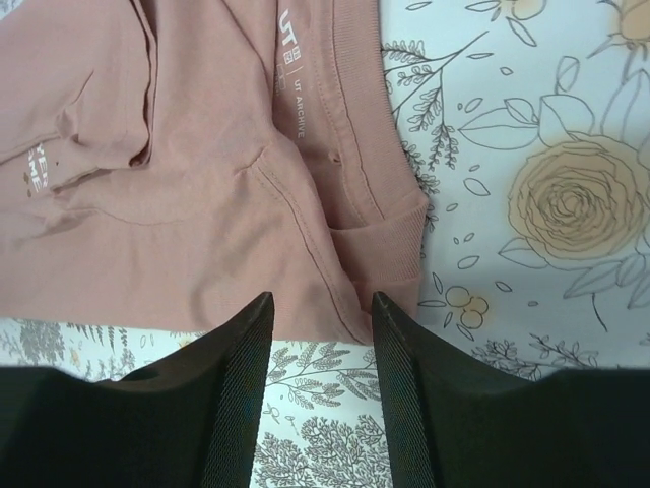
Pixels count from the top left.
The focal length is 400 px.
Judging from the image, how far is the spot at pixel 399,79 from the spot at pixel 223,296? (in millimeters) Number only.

132

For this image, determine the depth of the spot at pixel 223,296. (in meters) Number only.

0.207

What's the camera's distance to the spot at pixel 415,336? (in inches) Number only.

3.9

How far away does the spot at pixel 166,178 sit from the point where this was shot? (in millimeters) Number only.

219

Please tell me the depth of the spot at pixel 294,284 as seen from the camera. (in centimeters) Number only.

17.4

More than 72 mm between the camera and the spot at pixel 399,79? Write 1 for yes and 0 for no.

1

